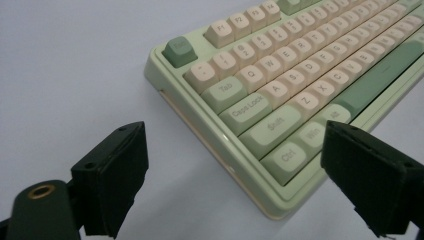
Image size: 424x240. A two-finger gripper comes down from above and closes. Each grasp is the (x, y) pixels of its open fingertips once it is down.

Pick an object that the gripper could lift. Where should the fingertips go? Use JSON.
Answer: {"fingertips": [[156, 66], [201, 43]]}

